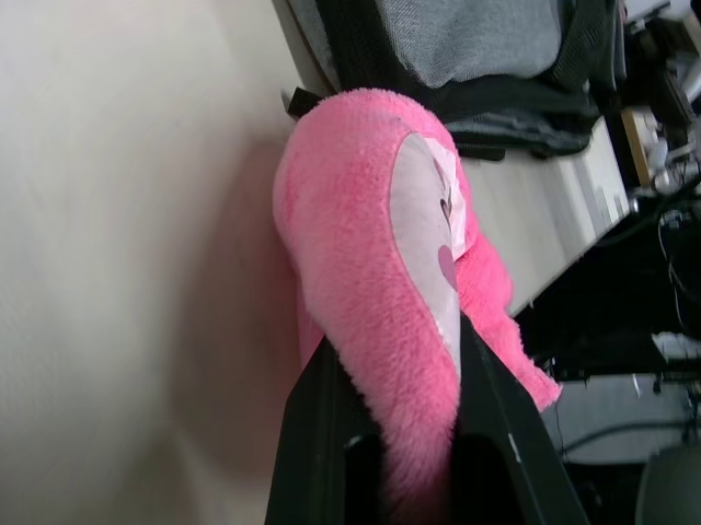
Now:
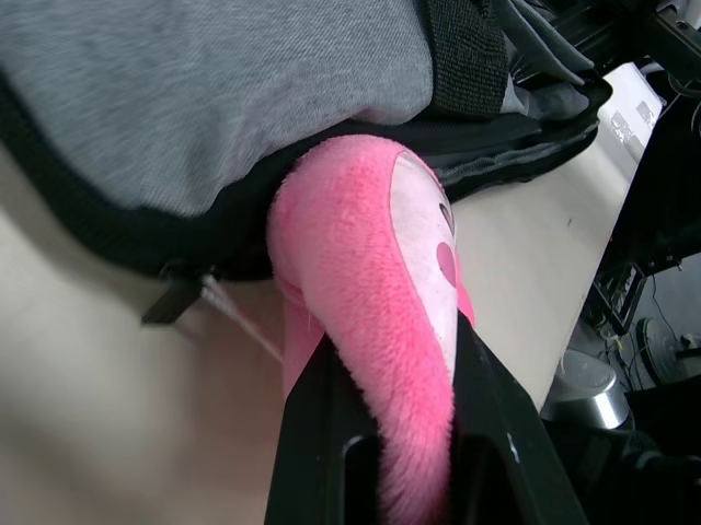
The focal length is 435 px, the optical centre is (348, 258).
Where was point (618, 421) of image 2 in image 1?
hidden
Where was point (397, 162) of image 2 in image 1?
on the gripper
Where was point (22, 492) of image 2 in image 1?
out of view
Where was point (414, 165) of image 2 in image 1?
on the gripper
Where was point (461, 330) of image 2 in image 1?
on the gripper
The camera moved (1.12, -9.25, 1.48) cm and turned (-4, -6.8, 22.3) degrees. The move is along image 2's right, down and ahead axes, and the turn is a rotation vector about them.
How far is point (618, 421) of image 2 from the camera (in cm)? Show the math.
In image 1: hidden, so can't triangulate
Estimated depth ≈ 38.2 cm
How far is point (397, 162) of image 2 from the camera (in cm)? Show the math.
In image 1: it moves with the camera, so can't triangulate
Estimated depth ≈ 7.6 cm
